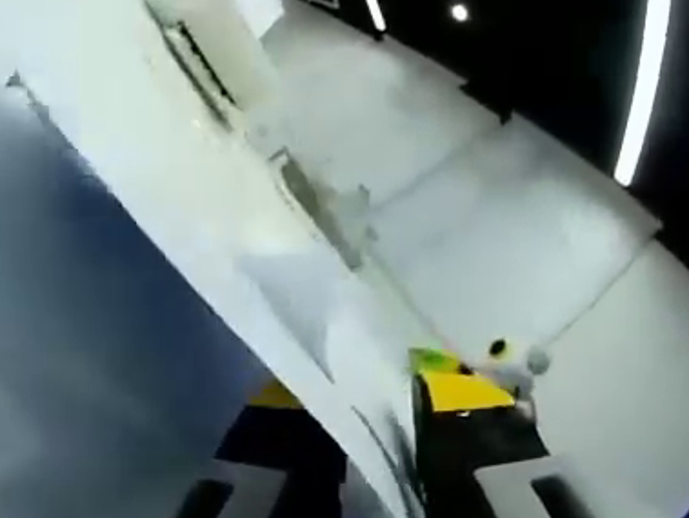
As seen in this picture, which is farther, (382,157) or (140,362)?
(382,157)

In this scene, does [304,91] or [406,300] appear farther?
[304,91]

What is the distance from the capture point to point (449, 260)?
8.796 ft

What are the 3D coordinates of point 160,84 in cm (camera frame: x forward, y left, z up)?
(37.7, 22.0, 19.3)

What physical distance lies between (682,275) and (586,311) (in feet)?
2.69

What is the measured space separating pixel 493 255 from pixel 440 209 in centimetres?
57.6

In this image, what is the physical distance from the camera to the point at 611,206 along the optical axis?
2385 mm

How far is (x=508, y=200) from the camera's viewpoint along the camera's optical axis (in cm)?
274.5

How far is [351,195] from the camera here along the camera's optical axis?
106.53 inches

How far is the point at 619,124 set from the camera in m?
2.24

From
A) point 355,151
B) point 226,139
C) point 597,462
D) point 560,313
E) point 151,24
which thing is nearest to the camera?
point 151,24

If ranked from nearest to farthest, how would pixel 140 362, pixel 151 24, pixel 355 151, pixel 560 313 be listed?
pixel 140 362 < pixel 151 24 < pixel 560 313 < pixel 355 151

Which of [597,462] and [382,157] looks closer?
[597,462]

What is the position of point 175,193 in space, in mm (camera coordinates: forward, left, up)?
(257, 124, 43)

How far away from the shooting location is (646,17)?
1.13 metres

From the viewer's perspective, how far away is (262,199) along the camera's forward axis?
649mm

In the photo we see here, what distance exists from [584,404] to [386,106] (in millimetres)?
3249

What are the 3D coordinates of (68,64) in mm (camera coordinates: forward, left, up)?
(165, 173, 107)

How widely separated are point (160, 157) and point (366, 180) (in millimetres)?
3098

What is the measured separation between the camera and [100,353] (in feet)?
0.34

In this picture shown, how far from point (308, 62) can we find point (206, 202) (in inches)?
195.20

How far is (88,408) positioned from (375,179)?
129.19 inches

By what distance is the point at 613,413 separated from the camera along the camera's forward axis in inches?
68.09
